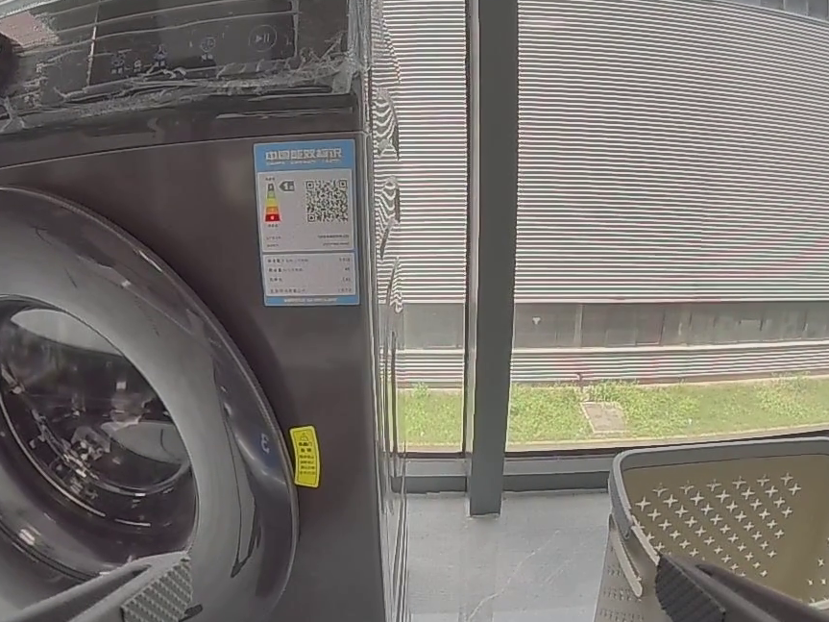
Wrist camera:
Is a finger opening of 2 inches too small for the label at 305,221? Yes or no? Yes.
Which way does the small yellow tag at 305,457 have to go in the picture to reach the label at 305,221? Up or down? up
